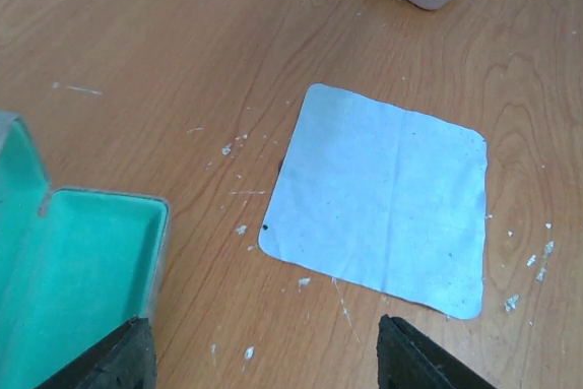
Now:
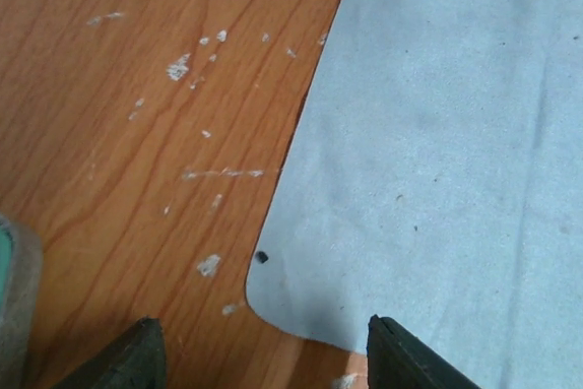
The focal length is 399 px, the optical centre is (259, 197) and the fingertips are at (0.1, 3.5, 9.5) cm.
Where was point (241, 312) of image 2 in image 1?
[255, 249]
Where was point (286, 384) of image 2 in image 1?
[277, 281]
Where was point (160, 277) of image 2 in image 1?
[220, 234]
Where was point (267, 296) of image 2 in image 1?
[268, 243]
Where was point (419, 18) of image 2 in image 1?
[334, 128]
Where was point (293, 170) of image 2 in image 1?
[278, 191]
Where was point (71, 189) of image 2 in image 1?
[181, 198]
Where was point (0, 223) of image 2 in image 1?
[163, 201]
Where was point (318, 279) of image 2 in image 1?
[291, 237]
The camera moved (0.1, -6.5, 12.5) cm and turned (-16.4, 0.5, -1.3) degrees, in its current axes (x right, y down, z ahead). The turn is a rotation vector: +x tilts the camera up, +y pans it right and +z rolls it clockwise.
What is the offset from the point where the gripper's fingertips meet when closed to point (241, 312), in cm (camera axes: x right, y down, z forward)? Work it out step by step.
In image 1: (255, 249)
Lens distortion: small
With the camera's turn undone = (255, 249) rotated by (16.4, -0.5, 1.3) degrees = (252, 134)
Parallax in y = 134 − 312 = -178 px
Pixels from centre = 134 − 197 = -63 px
Depth = (focal length × move down − pixels from centre × move ahead) ÷ parallax = (399 × (-6.5) − (-63) × 12.5) ÷ (-178) = (-2593.5 − (-787.5)) ÷ (-178) = -1806 ÷ (-178) = 10.1 cm
Right of the camera = (x − centre x) × depth ÷ focal length = (241 − 259) × 10.1 ÷ 399 = -0.5 cm
Down from the camera = (y − centre y) × depth ÷ focal length = (312 − 197) × 10.1 ÷ 399 = 2.9 cm
From the fingertips = (right, down, depth) − fingertips = (-0.5, 2.9, 10.1) − (0.1, 3.5, 9.5) = (-0.6, -0.6, 0.6) cm
If I closed now, would that point be between the fingertips? maybe
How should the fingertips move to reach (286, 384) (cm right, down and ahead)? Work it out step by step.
In image 1: (277, 281)
Lens distortion: small
With the camera's turn undone = (277, 281) rotated by (16.4, -0.5, 1.3) degrees = (273, 166)
Parallax in y = 166 − 384 = -218 px
Pixels from centre = 166 − 197 = -31 px
Depth = (focal length × move down − pixels from centre × move ahead) ÷ parallax = (399 × (-6.5) − (-31) × 12.5) ÷ (-218) = (-2593.5 − (-387.5)) ÷ (-218) = -2206 ÷ (-218) = 10.1 cm
Right of the camera = (x − centre x) × depth ÷ focal length = (286 − 259) × 10.1 ÷ 399 = 0.7 cm
Down from the camera = (y − centre y) × depth ÷ focal length = (384 − 197) × 10.1 ÷ 399 = 4.7 cm
From the fingertips = (right, down, depth) − fingertips = (0.7, 4.7, 10.1) − (0.1, 3.5, 9.5) = (0.6, 1.2, 0.6) cm
If I closed now, would that point be between the fingertips? maybe
